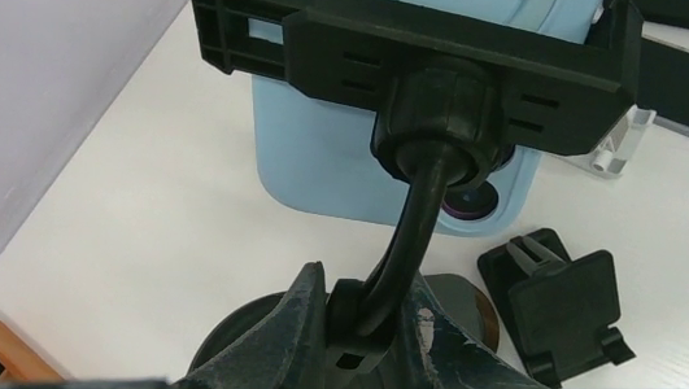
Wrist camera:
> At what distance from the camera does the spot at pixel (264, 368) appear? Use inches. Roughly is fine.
It's about 3 in away.
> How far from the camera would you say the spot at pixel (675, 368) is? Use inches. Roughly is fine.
Estimated at 16 in.
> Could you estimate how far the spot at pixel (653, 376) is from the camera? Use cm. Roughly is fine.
It's roughly 40 cm from the lens.
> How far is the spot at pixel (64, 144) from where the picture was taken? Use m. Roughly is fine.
I'd say 0.63 m.
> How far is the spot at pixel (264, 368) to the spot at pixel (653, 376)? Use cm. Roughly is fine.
~41 cm
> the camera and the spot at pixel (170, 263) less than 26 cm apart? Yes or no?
No
